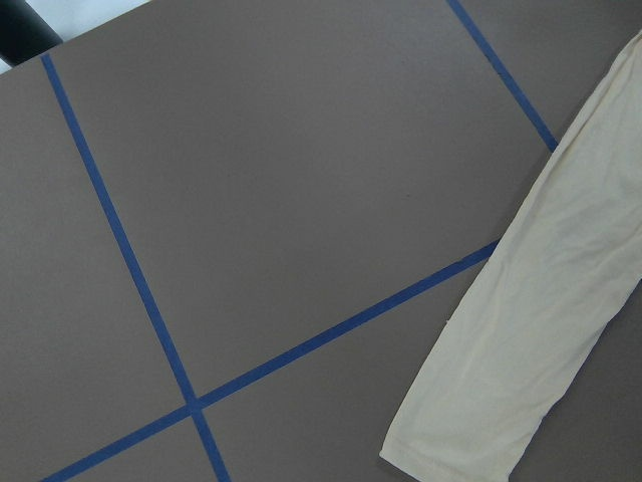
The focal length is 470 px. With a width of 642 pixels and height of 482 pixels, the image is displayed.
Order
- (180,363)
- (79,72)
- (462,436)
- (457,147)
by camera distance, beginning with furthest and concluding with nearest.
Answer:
(79,72) > (457,147) > (180,363) > (462,436)

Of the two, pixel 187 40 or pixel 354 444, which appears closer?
pixel 354 444

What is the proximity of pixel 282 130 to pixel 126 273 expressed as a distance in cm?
20.1

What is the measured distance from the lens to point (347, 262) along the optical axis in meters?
0.425

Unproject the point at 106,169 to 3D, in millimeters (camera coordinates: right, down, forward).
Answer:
(-211, -73, 459)

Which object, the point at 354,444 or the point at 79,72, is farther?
the point at 79,72

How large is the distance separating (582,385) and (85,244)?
462 millimetres

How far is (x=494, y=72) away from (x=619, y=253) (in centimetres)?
20.5

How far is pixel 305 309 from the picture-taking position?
418 millimetres

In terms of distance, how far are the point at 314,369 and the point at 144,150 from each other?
0.268 metres

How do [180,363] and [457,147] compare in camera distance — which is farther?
[457,147]

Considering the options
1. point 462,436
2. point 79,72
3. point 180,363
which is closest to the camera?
point 462,436

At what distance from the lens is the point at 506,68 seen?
457 millimetres

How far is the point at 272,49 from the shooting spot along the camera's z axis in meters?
0.476

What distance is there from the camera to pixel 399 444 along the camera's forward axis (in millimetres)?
386

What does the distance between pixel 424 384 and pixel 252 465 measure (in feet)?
0.529

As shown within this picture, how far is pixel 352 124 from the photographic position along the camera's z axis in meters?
0.454

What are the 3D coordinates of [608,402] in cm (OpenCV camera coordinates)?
(23.9, 13.2, 38.7)

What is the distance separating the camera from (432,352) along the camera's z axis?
0.403 metres

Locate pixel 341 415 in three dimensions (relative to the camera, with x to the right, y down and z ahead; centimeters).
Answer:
(1.7, 14.6, 39.8)

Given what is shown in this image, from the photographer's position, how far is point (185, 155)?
45.7 centimetres

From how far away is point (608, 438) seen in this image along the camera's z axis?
0.381 m

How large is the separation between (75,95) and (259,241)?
249 millimetres
